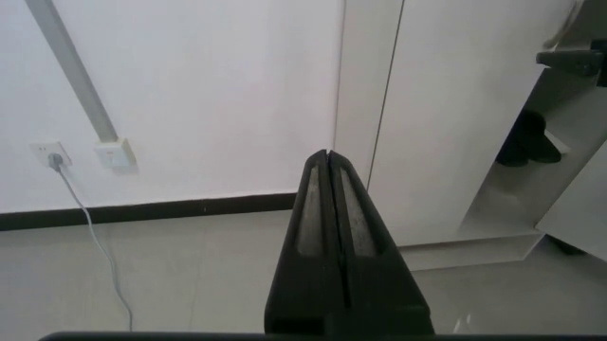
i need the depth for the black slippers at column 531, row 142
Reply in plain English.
In this image, the depth of the black slippers at column 531, row 142 is roughly 23.7 in.
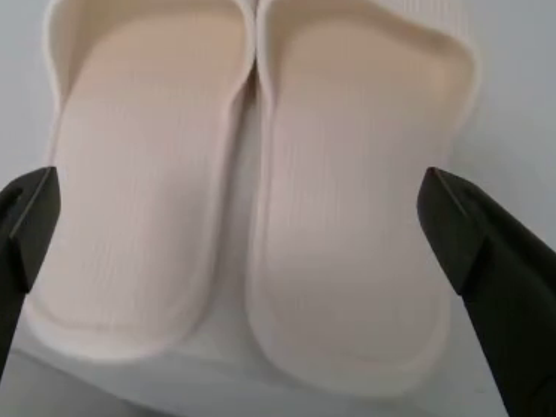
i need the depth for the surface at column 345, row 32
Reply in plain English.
In this image, the depth of the surface at column 345, row 32 is roughly 10.5 in.
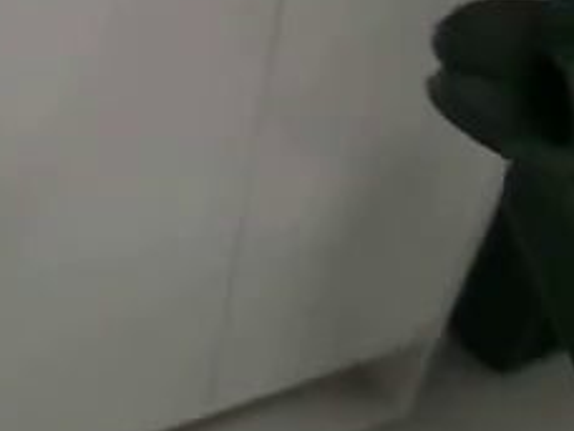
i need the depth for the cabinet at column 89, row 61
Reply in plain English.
In this image, the depth of the cabinet at column 89, row 61 is roughly 14.5 in.
